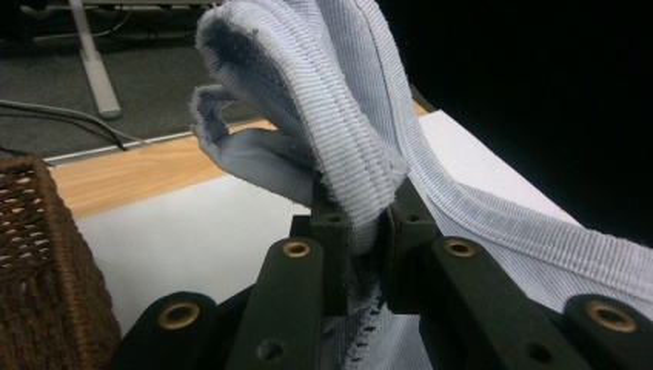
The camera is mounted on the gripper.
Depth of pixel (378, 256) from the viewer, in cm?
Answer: Roughly 9.4 cm.
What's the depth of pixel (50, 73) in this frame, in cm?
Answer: The depth is 130.7 cm.
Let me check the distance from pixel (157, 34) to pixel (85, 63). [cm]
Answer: Roughly 42.5 cm in a straight line.
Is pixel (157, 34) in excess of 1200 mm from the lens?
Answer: yes
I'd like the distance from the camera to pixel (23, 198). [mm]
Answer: It's about 219 mm away.
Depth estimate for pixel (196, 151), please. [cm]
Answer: It's roughly 42.9 cm from the lens.
